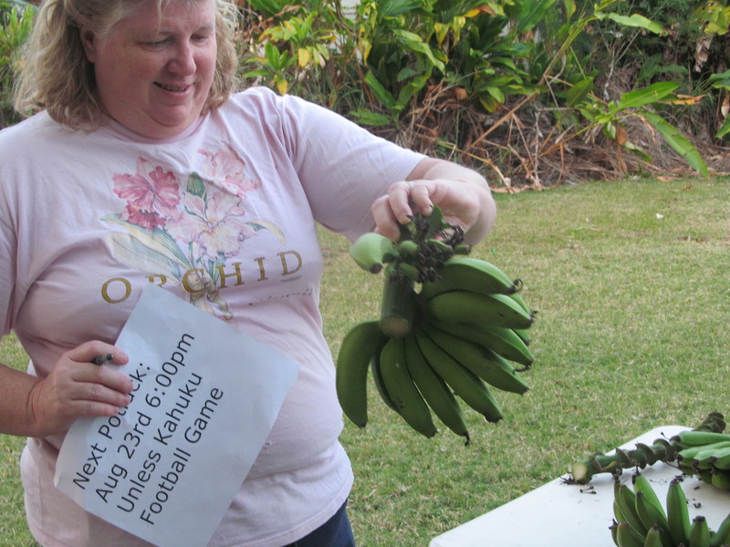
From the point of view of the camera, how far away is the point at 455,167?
1.57 metres

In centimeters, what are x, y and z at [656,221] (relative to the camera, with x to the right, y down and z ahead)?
(236, -42, 676)

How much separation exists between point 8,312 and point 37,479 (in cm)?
32

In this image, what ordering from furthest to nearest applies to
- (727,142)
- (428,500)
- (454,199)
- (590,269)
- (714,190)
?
(727,142)
(714,190)
(590,269)
(428,500)
(454,199)

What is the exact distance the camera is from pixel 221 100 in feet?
5.39

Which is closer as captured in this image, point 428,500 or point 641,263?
point 428,500

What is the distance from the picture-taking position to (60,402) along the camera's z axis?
4.58ft

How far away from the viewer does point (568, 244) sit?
6340 mm

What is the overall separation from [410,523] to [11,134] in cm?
219

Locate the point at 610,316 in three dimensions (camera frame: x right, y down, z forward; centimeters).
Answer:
(146, 26, 498)

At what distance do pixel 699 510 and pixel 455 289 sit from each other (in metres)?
0.79

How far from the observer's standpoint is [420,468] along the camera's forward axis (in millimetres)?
3527

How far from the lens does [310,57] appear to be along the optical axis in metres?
7.57

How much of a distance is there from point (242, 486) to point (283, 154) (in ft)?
2.06

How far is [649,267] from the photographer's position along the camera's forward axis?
5.77 metres

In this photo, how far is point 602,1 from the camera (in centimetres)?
808

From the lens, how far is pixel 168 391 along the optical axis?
1.46 meters

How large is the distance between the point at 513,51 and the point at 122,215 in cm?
717

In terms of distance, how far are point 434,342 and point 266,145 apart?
0.53m

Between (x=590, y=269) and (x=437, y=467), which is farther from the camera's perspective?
(x=590, y=269)

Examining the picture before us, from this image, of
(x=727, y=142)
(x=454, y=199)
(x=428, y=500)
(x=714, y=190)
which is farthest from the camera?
(x=727, y=142)

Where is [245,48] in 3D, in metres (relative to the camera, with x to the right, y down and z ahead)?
(-1.13, -2.13, 7.91)

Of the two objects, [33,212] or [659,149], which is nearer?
[33,212]
